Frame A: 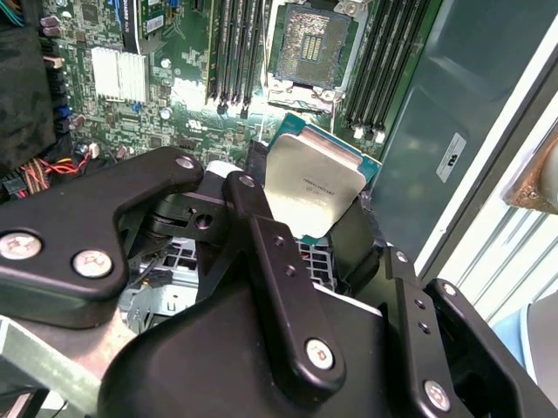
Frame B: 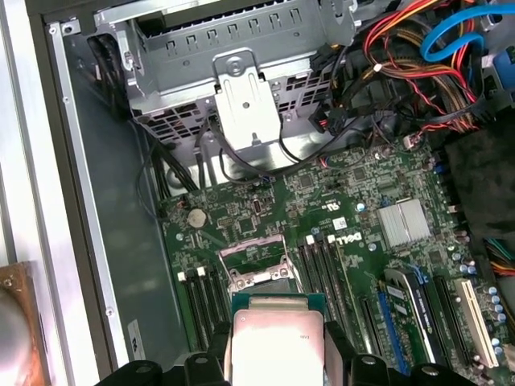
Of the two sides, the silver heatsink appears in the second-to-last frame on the left.
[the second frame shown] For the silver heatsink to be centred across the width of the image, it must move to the left.
